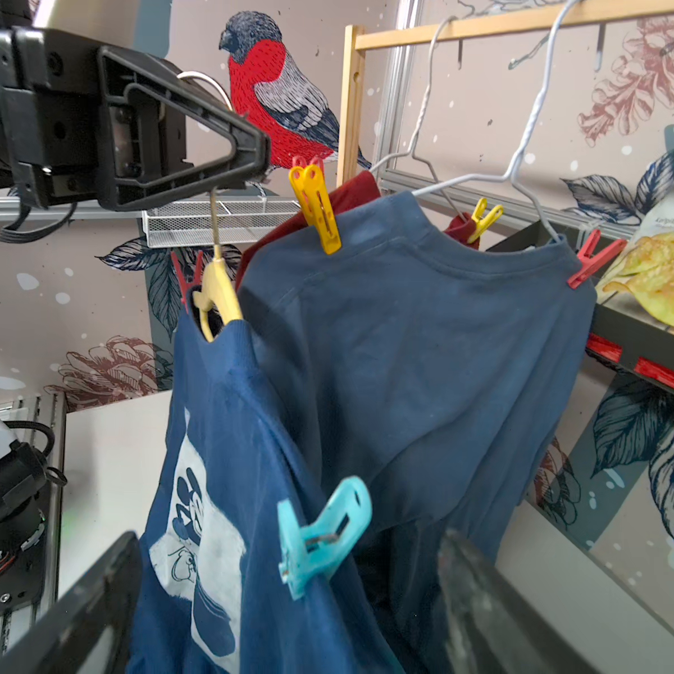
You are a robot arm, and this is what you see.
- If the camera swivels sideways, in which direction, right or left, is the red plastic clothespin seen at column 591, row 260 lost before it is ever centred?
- Left
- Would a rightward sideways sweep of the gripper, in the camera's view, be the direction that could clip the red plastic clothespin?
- Yes
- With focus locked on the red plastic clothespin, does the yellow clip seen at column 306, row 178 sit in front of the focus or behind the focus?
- In front of the focus
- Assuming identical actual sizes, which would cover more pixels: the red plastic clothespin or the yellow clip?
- The yellow clip
